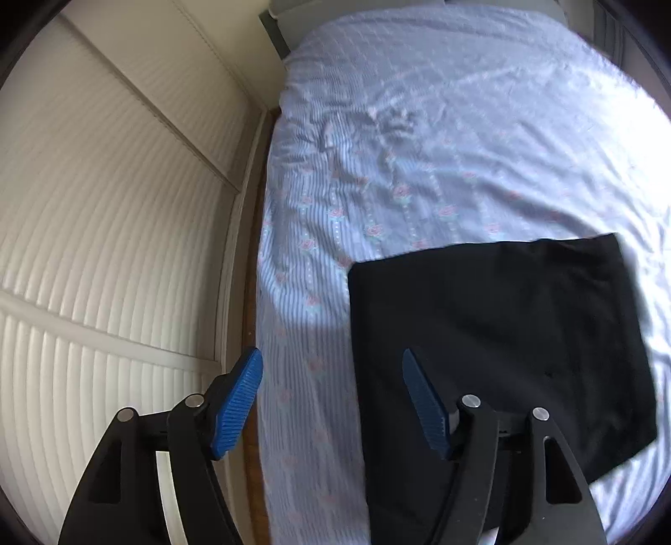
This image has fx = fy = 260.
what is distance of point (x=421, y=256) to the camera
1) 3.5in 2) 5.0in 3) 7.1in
3
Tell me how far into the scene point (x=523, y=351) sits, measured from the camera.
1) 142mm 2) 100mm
1
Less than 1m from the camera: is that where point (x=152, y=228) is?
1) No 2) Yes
2
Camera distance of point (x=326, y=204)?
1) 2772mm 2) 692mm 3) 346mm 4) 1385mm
3
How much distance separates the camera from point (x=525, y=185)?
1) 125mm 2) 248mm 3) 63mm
2
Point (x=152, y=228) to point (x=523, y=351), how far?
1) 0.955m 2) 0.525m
1
